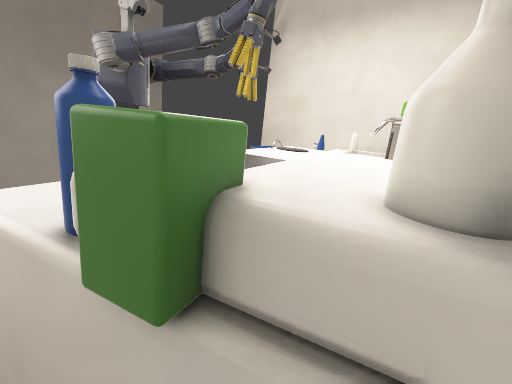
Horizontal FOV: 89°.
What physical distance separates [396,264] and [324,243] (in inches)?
1.98

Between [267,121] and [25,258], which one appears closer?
[25,258]

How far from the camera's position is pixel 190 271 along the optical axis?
243 mm

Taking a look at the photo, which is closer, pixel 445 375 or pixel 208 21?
pixel 445 375

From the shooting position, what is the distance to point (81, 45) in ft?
10.00

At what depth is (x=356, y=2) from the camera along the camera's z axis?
2.73m

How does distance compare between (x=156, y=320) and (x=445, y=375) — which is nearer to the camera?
(x=445, y=375)

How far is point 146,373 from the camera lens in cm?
28.2

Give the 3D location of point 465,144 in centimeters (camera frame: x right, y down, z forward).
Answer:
(16.0, -3.6, 20.1)

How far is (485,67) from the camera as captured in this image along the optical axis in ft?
0.65

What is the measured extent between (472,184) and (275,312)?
189 millimetres

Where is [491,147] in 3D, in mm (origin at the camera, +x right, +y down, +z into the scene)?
(174, -33, 193)

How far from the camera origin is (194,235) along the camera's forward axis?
0.24 m

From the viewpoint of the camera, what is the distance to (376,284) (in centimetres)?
18.7

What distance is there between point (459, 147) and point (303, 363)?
0.21 meters

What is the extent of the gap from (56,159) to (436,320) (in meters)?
3.80

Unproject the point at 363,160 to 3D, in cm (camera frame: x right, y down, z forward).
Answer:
(31.2, -9.1, 76.0)

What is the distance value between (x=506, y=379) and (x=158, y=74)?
5.709 ft

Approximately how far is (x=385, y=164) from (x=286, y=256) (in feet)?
1.99

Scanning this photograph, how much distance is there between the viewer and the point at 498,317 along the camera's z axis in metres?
0.16

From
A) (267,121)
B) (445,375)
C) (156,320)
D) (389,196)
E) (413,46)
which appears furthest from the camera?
(267,121)

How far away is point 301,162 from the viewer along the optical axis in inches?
22.13

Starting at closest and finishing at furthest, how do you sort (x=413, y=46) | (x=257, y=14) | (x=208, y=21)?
(x=257, y=14)
(x=208, y=21)
(x=413, y=46)
